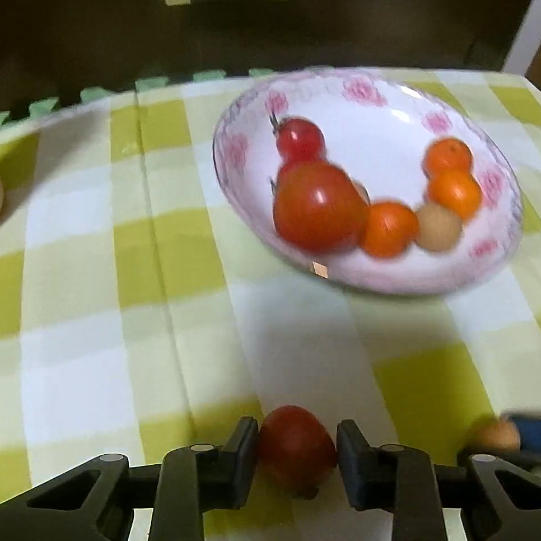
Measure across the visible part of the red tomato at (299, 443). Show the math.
Actual size ≈ 2.7 cm
Endpoints: (271, 479), (319, 420)
Apparent size = √((319 - 271)² + (479 - 420)²) = 76 px
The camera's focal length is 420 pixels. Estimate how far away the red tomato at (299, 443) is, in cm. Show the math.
Distance from the camera = focal length × actual size / apparent size = 420 × 2.7 / 76 = 14.9 cm
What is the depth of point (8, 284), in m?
0.19
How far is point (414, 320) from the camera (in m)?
0.21
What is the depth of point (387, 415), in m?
0.19
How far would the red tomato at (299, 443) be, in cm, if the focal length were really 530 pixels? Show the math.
Distance from the camera = focal length × actual size / apparent size = 530 × 2.7 / 76 = 18.8 cm
